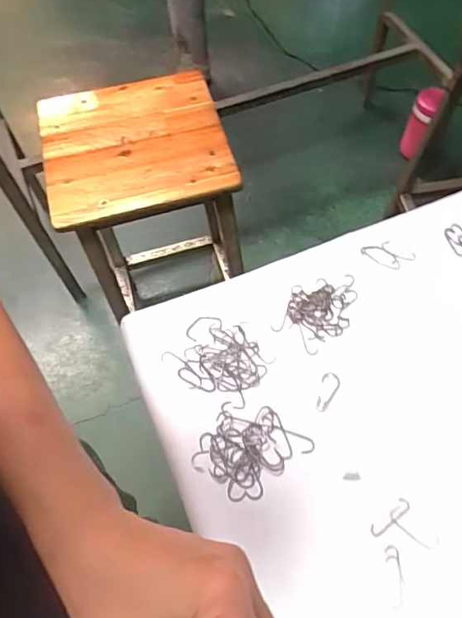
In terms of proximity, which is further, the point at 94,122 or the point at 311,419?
the point at 94,122

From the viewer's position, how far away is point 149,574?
0.20 meters

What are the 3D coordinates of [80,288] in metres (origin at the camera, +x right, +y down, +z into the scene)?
(-0.412, -0.054, 1.343)

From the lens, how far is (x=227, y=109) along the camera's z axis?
130.3 centimetres

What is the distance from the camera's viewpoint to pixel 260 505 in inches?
15.16

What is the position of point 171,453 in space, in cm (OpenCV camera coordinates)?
(-5.0, 12.4, 40.9)

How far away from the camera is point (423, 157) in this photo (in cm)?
125.1

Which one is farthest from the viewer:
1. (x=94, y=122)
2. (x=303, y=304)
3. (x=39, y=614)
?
(x=94, y=122)

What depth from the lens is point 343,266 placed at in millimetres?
490

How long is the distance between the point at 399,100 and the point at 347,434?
167.4 centimetres

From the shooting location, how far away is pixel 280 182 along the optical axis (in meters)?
1.63

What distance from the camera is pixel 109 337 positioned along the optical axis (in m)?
1.38

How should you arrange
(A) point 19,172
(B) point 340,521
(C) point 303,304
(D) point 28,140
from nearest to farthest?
1. (B) point 340,521
2. (C) point 303,304
3. (A) point 19,172
4. (D) point 28,140

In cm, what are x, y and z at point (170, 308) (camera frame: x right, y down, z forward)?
(-6.0, 0.0, 47.7)

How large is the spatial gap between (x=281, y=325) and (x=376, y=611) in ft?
0.82

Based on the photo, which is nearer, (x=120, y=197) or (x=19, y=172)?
(x=120, y=197)

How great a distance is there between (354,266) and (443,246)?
0.10 meters

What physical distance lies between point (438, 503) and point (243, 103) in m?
1.16

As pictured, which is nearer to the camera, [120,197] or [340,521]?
[340,521]

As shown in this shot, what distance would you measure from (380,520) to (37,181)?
1158mm

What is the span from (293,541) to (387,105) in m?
1.72

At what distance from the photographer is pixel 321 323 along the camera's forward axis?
461mm

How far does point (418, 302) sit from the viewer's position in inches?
18.68
